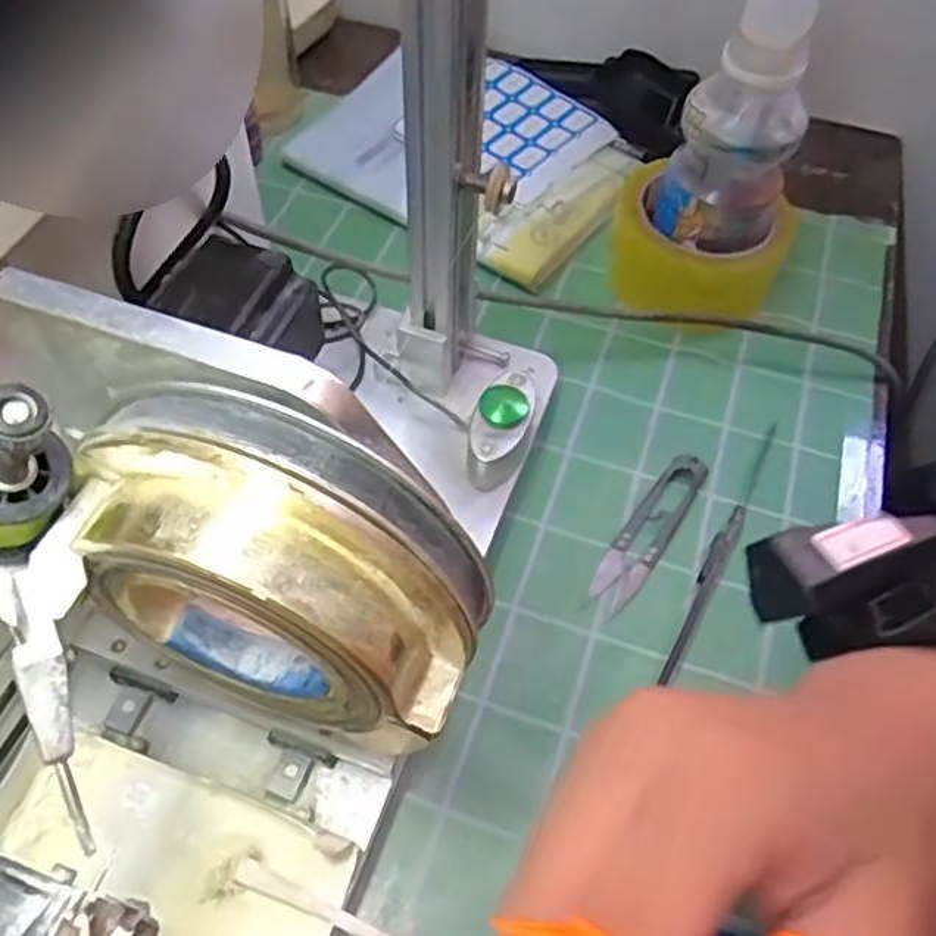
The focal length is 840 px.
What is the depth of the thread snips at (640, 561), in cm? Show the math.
Opposite edges: (705, 463), (607, 615)
True span: about 9.0 cm
Span in pixels = sqrt((705 - 607)^2 + (615 - 463)^2) = 181 px
Distance = focal length * true span / span in pixels = 840 * 9.0 / 181 = 41.8 cm
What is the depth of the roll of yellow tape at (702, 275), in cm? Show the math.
Opposite edges: (610, 236), (794, 236)
True span: about 11.1 cm
Span in pixels = 794 - 610 = 184 px
Distance = focal length * true span / span in pixels = 840 * 11.1 / 184 = 50.7 cm
